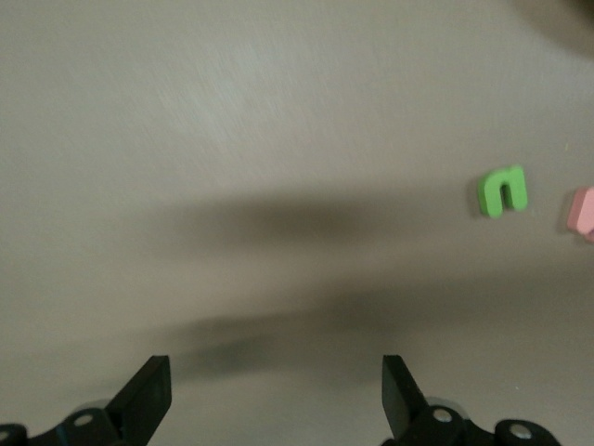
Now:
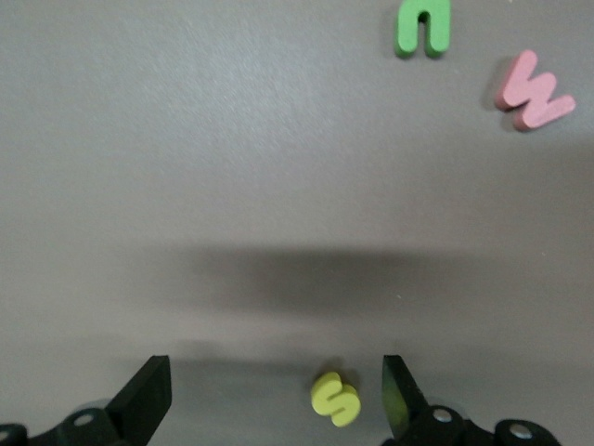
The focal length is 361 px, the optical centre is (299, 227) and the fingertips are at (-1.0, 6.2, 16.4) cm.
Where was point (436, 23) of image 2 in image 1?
[515, 189]
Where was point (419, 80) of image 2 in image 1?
[504, 227]
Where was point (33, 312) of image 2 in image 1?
out of view
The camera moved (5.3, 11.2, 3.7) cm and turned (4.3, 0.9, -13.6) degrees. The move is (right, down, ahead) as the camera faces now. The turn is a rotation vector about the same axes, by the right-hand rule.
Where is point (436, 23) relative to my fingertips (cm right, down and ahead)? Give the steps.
In image 1: (515, 189)
Lens distortion: small
Without the rotation = (515, 189) rotated by (-4.3, -0.9, 13.6) degrees = (507, 267)
Disparity in y = 267 - 23 = 244 px
Pixels from centre = 267 - 227 = 40 px
Depth = (focal length * move down - pixels from centre * move ahead) / disparity = (361 * 11.2 - 40 * 3.7) / 244 = (4043.2 - 148) / 244 = 3895.2 / 244 = 16.0 cm
Right of the camera = (x - centre x) * depth / focal length = (436 - 299) * 16.0 / 361 = 6.1 cm
Down from the camera = (y - centre y) * depth / focal length = (23 - 227) * 16.0 / 361 = -9.0 cm
From the fingertips = (right, down, depth) - fingertips = (6.1, -9.0, 16.0) - (-1.0, 6.2, 16.4) = (7.1, -15.2, -0.4) cm
If I closed now, would that point be between the fingertips? no
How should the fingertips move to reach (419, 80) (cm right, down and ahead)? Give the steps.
In image 1: (504, 227)
Lens distortion: small
Without the rotation = (504, 227) rotated by (-4.3, -0.9, 13.6) degrees = (489, 301)
Disparity in y = 301 - 80 = 221 px
Pixels from centre = 301 - 227 = 74 px
Depth = (focal length * move down - pixels from centre * move ahead) / disparity = (361 * 11.2 - 74 * 3.7) / 221 = (4043.2 - 273.8) / 221 = 3769.4 / 221 = 17.1 cm
Right of the camera = (x - centre x) * depth / focal length = (419 - 299) * 17.1 / 361 = 5.7 cm
Down from the camera = (y - centre y) * depth / focal length = (80 - 227) * 17.1 / 361 = -7.0 cm
From the fingertips = (right, down, depth) - fingertips = (5.7, -7.0, 17.1) - (-1.0, 6.2, 16.4) = (6.7, -13.2, 0.7) cm
If I closed now, would that point be between the fingertips? no
